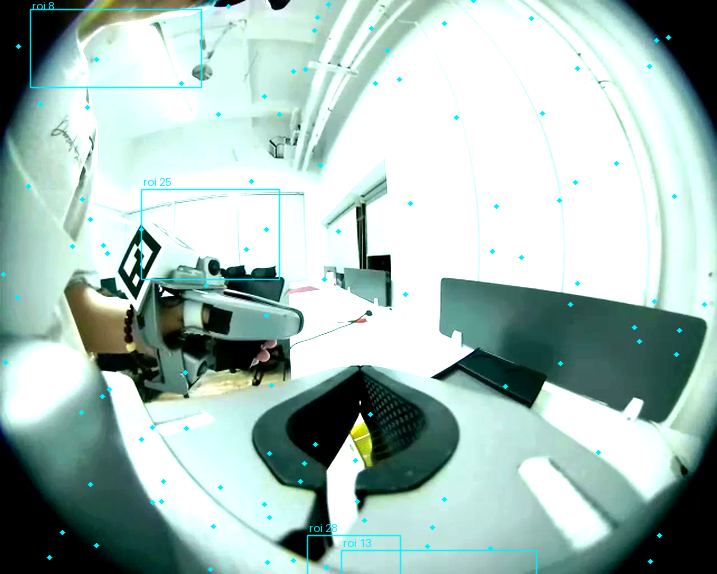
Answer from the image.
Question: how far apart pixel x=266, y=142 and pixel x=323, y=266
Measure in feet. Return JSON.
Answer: {"value_ft": 8.5}

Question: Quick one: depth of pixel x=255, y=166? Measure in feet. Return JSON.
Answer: {"value_ft": 7.7}

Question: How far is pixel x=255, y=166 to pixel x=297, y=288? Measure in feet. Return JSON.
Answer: {"value_ft": 7.8}

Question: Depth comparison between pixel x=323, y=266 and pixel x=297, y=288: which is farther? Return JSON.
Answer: {"value": "pixel x=323, y=266"}

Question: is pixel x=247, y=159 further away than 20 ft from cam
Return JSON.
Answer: {"value": false}

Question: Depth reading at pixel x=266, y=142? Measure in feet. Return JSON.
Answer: {"value_ft": 7.7}

